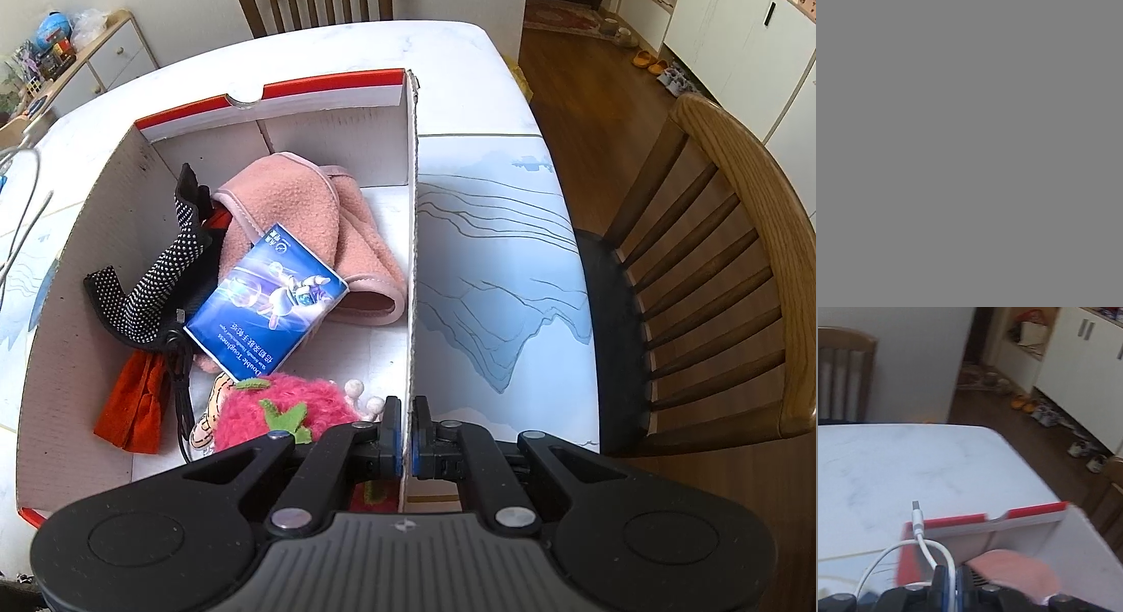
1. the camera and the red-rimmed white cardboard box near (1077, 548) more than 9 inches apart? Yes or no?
Yes.
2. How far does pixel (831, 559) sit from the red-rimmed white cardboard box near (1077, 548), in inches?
11.4 inches.
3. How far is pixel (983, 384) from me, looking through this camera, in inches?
103.9 inches.
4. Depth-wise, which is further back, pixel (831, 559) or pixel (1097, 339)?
Pixel (1097, 339).
